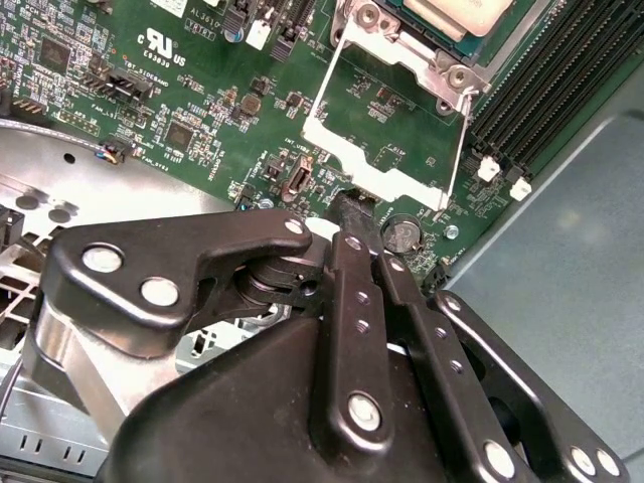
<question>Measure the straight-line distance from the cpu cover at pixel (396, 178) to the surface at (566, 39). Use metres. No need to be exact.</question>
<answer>0.10 m</answer>
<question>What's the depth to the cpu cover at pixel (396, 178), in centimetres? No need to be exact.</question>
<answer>14 cm</answer>
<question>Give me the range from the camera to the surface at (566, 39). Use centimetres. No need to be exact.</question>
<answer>16 cm</answer>
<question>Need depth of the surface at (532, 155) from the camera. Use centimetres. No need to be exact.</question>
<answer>19 cm</answer>
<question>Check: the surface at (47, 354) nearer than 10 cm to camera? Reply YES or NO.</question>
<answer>YES</answer>
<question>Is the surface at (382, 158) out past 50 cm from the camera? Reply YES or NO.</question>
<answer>NO</answer>
